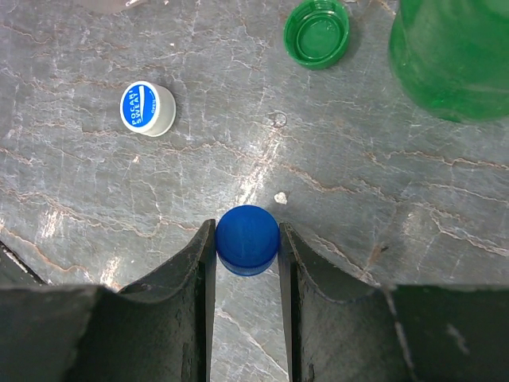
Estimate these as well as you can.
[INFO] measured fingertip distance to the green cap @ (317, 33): 10.1cm
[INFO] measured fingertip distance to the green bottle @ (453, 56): 10.4cm
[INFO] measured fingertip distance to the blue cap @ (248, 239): 1.5cm
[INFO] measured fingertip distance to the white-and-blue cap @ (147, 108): 9.0cm
